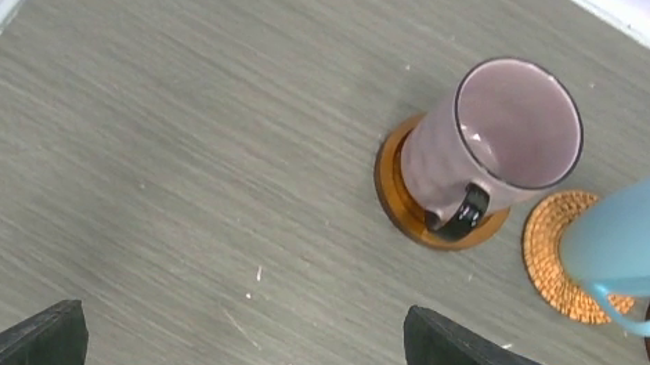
[request] Is the blue cup left or right of the robot hand?
A. right
B. left
[reply] A
[request] Left or right of the claw is the brown coaster at pixel (400, 208)?
A. right
B. left
[reply] A
[request] Along the direction of approach, how far does the brown coaster at pixel (400, 208) lie ahead of the tips?
A. 30.8cm
B. 19.5cm
[reply] B
